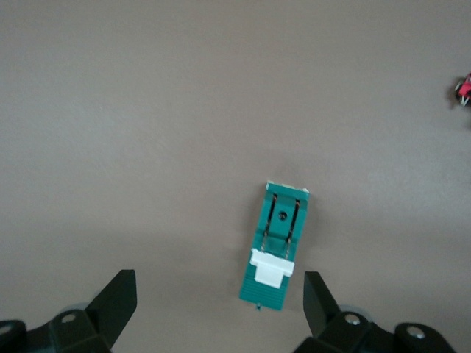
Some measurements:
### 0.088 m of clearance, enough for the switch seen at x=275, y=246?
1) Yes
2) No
1

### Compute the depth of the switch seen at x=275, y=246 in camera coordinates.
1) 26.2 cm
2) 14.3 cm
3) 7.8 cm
1

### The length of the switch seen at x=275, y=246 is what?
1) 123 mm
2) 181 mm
1

